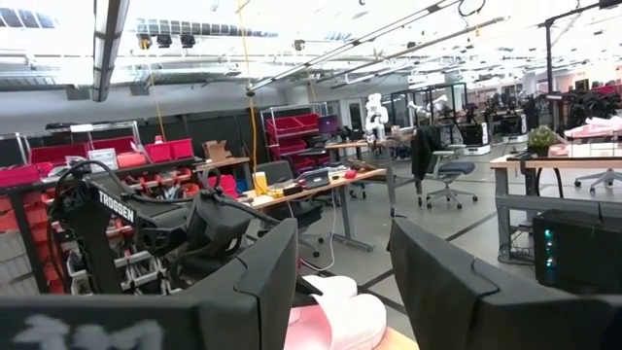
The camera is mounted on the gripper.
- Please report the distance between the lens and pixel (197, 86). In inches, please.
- Depth: 198.0 in.
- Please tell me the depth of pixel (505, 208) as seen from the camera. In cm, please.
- It's roughly 248.4 cm from the lens.
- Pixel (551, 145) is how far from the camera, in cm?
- The camera is 226.6 cm from pixel (551, 145).
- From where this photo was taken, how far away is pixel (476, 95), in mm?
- 5616 mm, roughly.
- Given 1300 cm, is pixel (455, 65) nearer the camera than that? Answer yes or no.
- Yes
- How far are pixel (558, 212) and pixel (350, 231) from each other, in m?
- About 1.780 m apart.
